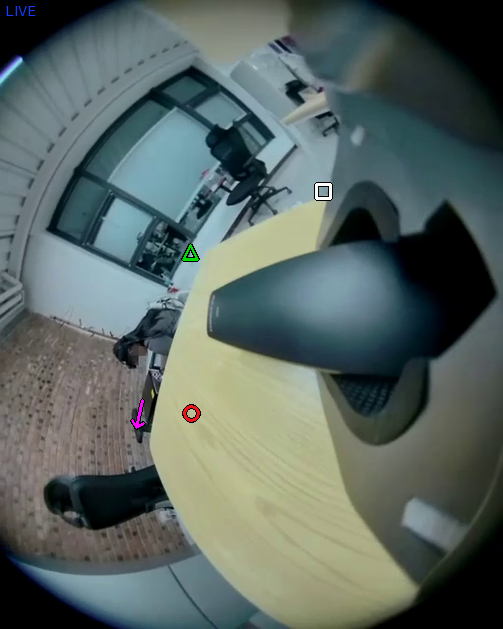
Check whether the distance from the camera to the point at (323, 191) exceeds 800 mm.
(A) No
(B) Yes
(B)
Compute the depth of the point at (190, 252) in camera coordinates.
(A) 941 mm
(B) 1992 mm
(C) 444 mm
(B)
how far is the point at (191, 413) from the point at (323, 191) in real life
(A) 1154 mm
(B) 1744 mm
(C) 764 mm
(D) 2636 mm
(B)
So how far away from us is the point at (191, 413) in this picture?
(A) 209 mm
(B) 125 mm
(A)
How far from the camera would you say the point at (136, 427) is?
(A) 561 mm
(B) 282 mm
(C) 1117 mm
(A)
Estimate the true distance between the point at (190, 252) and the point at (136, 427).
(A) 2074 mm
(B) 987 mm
(A)
